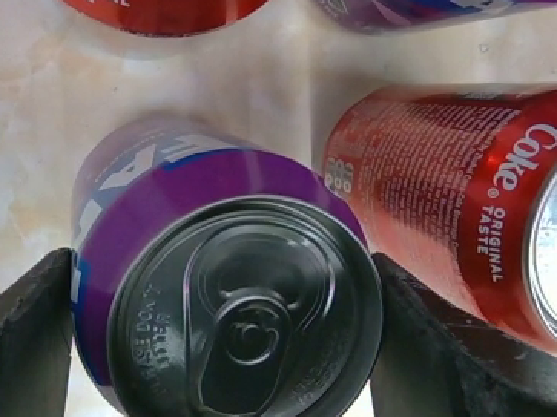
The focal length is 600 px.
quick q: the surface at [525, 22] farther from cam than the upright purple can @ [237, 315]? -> yep
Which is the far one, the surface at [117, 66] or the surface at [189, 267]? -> the surface at [117, 66]
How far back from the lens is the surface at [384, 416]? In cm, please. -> 13 centimeters
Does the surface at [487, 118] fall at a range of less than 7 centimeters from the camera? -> nope
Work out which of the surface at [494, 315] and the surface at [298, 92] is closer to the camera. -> the surface at [494, 315]
